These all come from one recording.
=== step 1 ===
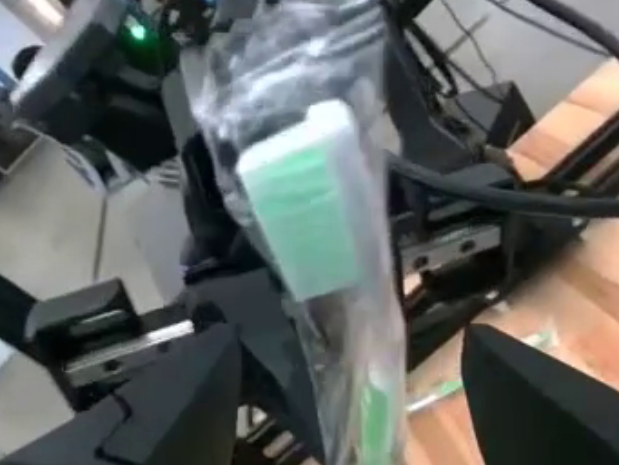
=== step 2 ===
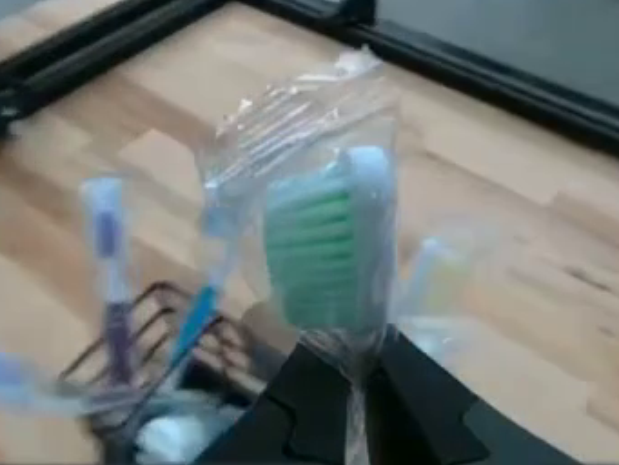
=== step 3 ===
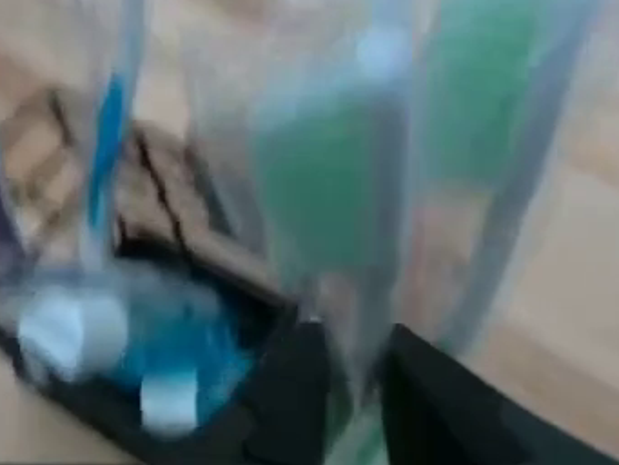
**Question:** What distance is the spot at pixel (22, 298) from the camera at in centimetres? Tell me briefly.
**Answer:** Around 16 cm.

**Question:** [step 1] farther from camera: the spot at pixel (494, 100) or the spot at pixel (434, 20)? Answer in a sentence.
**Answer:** It would be the spot at pixel (434, 20).

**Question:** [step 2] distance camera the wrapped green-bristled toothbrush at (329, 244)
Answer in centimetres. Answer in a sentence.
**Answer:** It's 9 cm away.

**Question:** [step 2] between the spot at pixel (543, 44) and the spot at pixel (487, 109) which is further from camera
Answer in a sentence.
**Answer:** The spot at pixel (543, 44) lies farther out.

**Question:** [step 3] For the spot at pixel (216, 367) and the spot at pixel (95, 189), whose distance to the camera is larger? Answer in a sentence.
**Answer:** The spot at pixel (216, 367) is more distant.

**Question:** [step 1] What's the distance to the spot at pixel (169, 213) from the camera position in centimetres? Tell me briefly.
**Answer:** Close to 119 cm.

